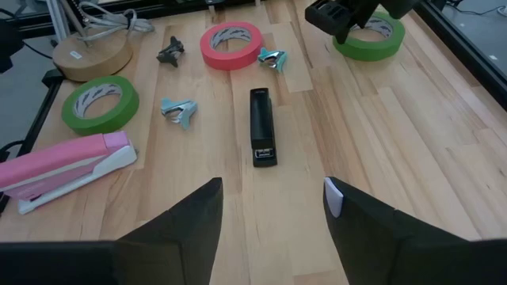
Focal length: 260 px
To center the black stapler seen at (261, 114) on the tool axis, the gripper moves 0.003 m right and 0.030 m down.
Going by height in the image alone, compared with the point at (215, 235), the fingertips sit higher.
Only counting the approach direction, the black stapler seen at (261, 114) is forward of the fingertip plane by 0.248 m.
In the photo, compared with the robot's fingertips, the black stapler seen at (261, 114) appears higher.
